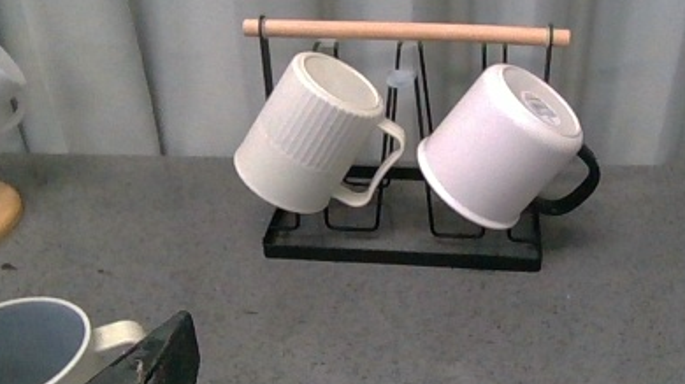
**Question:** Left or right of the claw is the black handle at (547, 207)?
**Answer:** Right

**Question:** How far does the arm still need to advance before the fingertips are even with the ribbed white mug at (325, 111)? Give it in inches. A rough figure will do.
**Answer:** About 14 inches

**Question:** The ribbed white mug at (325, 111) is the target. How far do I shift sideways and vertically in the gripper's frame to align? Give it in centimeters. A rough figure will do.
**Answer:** Left 7 centimeters, then down 13 centimeters

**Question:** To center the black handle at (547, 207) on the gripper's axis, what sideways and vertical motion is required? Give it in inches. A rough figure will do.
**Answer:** Right 4 inches, then down 9 inches

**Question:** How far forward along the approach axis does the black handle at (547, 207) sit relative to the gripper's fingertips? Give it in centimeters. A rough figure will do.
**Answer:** About 38 centimeters

